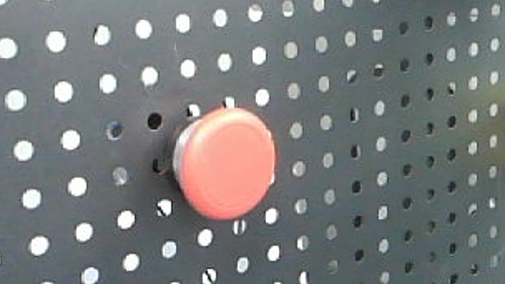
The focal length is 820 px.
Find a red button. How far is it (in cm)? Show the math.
Pixel: (225, 151)
Opposite edges: (225, 108), (225, 218)
Span in the image = 218 - 108 = 110 px
Actual span ≈ 3.7 cm
Depth = focal length · actual span / span in the image = 820 · 3.7 / 110 = 27.6 cm
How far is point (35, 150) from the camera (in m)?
0.264
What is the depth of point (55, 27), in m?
0.263
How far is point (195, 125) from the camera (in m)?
0.274
